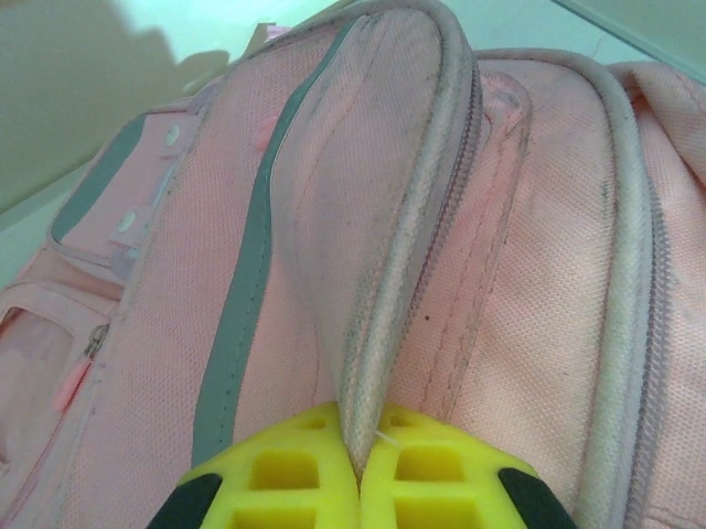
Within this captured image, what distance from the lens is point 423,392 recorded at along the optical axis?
8.5cm

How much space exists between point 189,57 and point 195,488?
0.450 metres

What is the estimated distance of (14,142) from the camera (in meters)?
0.363

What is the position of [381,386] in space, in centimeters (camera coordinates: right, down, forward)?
(0.5, 2.1, 7.4)

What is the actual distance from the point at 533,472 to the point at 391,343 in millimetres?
29

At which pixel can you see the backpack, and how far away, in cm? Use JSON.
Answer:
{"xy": [530, 277], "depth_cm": 8.6}

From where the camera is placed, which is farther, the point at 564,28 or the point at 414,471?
the point at 564,28

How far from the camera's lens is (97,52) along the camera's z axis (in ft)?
1.182

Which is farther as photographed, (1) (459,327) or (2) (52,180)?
(2) (52,180)

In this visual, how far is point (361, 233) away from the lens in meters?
0.088

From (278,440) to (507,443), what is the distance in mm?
42

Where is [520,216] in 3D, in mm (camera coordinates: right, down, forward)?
(35, -10, 92)

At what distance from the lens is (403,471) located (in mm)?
71

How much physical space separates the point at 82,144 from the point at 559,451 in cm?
46.2

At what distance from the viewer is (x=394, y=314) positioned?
75mm

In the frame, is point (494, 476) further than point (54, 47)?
No

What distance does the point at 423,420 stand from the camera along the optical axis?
8.1 centimetres

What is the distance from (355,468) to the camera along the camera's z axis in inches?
2.64
